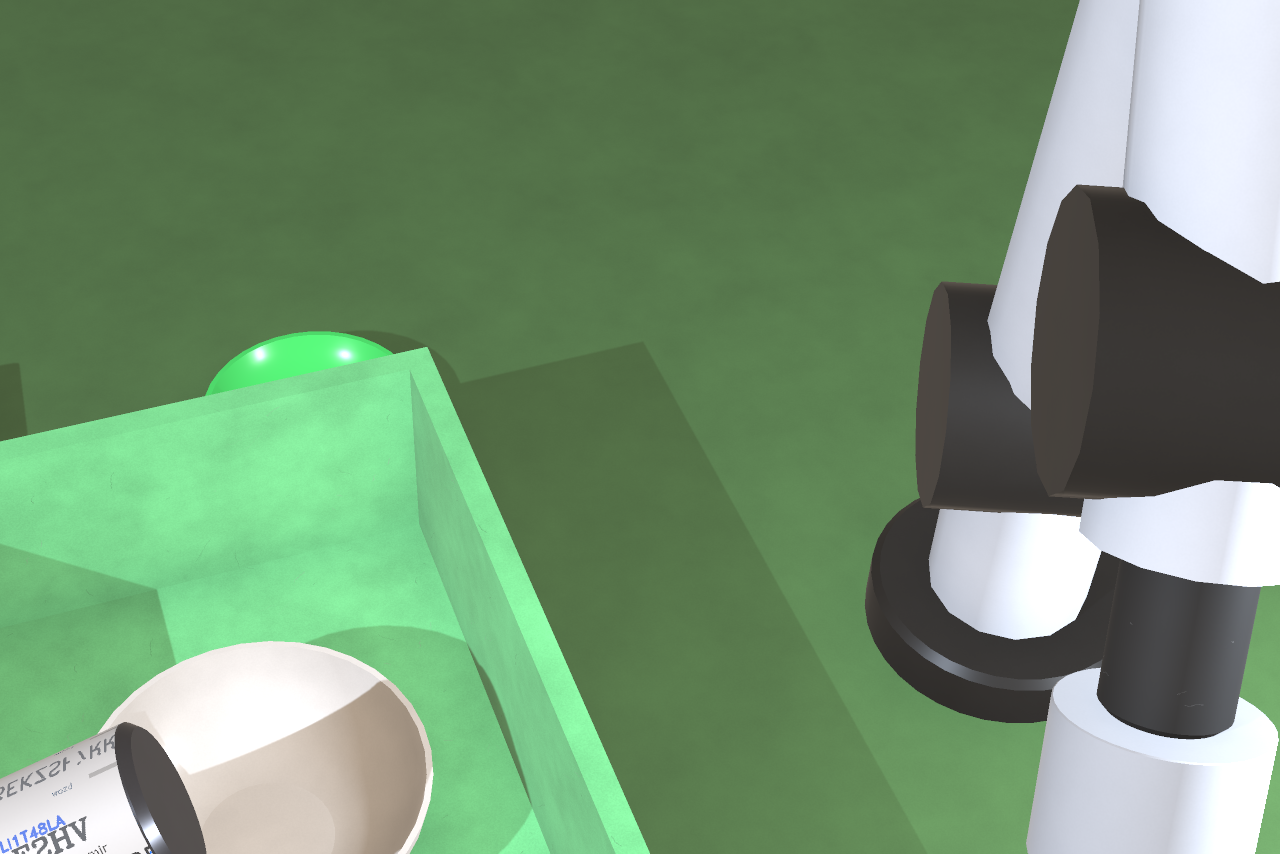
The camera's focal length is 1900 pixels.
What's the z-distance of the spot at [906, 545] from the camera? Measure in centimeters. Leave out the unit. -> 100.5
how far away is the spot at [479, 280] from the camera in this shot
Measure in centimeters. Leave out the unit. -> 119.4
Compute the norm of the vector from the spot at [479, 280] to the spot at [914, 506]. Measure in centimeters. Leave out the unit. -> 32.9
